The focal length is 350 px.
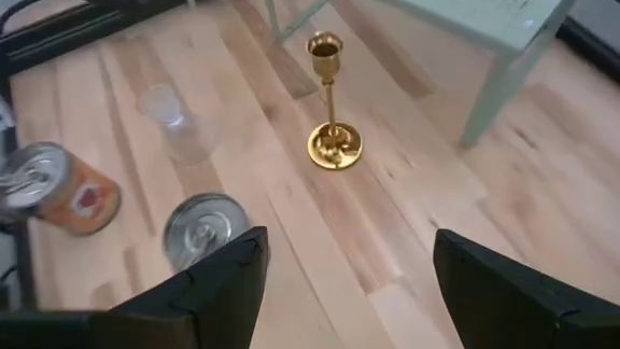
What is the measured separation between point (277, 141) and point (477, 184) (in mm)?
243

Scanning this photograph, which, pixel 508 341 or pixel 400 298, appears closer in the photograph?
pixel 508 341

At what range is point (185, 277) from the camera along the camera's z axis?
2.83 inches

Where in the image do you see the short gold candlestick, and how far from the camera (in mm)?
(332, 138), 424 mm

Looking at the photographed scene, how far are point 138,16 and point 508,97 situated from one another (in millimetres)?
583

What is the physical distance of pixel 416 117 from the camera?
17.20 inches

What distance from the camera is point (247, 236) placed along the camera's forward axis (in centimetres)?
9.8

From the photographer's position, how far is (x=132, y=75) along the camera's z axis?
53.8 centimetres

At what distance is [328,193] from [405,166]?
0.313 ft

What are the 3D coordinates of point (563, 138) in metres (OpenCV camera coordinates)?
(0.298, -0.042, 0.399)

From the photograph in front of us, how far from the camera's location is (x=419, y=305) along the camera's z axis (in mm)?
334

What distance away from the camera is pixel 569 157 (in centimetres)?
38.6

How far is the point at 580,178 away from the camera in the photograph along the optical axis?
37.4cm

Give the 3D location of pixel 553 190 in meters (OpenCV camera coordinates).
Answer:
(0.267, 0.017, 0.371)

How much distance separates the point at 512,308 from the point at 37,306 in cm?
47.6

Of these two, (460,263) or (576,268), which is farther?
(576,268)

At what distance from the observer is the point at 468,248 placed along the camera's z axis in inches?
3.40

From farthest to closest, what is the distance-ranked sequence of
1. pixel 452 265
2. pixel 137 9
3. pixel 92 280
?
pixel 137 9 > pixel 92 280 > pixel 452 265
